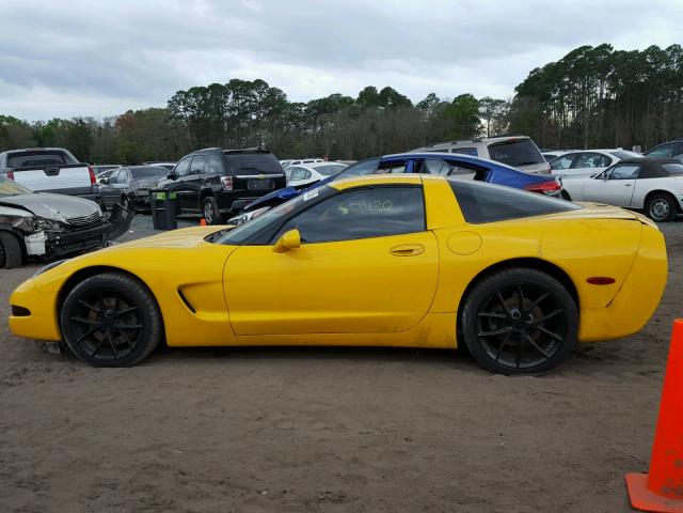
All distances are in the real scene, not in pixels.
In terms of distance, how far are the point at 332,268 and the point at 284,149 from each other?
6652 cm

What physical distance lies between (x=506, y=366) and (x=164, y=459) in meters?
2.25

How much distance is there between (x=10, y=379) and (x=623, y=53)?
6611 cm

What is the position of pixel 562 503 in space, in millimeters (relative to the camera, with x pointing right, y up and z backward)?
(935, -1043, -2656)

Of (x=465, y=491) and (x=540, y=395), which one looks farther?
(x=540, y=395)

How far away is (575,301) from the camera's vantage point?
419 centimetres

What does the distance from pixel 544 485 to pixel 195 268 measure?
2.71 meters

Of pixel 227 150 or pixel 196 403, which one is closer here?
pixel 196 403

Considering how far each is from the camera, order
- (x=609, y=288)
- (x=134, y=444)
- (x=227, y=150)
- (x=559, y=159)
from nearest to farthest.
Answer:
(x=134, y=444)
(x=609, y=288)
(x=227, y=150)
(x=559, y=159)

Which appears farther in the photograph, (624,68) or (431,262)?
(624,68)

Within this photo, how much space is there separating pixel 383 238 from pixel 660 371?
2.08 meters

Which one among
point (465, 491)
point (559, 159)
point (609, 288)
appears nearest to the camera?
point (465, 491)

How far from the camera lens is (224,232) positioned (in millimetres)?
5188

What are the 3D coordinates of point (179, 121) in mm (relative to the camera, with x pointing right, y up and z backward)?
(-20212, 16877, -78625)

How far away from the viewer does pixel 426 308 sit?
4234 mm

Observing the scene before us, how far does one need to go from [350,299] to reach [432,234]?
0.72 m

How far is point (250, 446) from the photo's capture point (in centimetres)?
323

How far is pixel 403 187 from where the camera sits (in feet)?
15.1

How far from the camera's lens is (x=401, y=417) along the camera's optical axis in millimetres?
3537

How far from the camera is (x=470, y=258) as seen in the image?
4.18 meters

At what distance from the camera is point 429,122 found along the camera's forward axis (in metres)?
62.8

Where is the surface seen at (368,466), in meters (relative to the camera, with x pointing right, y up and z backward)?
(0.13, -1.00, -2.99)

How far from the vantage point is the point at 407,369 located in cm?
432
